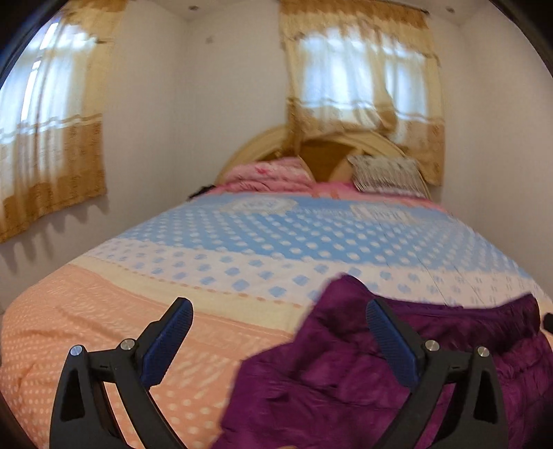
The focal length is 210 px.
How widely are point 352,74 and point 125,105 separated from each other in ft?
6.153

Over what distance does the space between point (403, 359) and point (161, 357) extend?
0.094 metres

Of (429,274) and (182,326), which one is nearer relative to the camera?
(182,326)

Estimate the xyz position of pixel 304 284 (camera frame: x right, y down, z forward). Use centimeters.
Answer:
(4.9, 8.9, 39.7)

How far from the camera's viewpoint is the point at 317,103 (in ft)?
4.746

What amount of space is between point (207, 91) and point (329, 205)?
1742 mm

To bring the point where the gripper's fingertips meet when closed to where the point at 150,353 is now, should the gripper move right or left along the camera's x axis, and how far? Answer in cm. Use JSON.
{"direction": "left", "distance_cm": 4.6}

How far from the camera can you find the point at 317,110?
1.469 meters

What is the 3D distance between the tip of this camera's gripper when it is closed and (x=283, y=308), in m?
0.219

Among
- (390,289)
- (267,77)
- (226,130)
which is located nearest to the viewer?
(390,289)

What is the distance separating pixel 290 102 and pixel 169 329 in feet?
5.933

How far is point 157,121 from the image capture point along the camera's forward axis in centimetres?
156.1

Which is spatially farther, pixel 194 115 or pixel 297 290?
pixel 194 115

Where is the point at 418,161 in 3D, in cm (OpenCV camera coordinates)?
(116.4, -64.4, 142.5)

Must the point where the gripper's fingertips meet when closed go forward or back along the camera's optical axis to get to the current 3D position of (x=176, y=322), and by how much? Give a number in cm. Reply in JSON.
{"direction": "back", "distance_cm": 4.6}

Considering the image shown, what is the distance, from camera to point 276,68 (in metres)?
1.451

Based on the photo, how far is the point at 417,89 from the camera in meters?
1.200

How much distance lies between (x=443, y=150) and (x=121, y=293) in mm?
2174

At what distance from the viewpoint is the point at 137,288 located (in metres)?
0.363

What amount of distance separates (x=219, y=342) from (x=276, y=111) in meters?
1.814

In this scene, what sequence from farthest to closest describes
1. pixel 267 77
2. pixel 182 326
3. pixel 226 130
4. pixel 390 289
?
pixel 226 130
pixel 267 77
pixel 390 289
pixel 182 326

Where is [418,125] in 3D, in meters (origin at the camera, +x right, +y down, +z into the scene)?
(1.190, -0.962, 1.338)

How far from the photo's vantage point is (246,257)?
501 millimetres

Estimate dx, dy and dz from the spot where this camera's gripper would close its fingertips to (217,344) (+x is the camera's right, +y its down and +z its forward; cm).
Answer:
(-8.5, 11.3, 12.9)

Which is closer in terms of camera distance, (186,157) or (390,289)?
(390,289)

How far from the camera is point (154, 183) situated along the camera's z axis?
1.735 metres

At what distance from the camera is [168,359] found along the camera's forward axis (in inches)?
2.77
